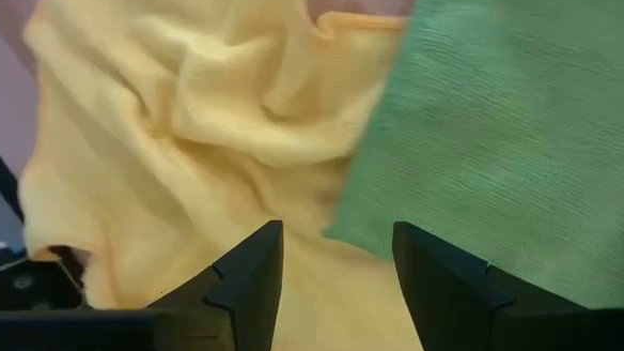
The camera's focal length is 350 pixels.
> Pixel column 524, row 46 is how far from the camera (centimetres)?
13.1 centimetres
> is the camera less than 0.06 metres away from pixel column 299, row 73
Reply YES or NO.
NO
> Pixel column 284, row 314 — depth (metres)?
0.182 metres
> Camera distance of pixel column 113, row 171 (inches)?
7.5 inches
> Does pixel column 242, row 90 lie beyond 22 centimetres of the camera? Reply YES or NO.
NO
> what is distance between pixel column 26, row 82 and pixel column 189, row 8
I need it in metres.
0.128 metres
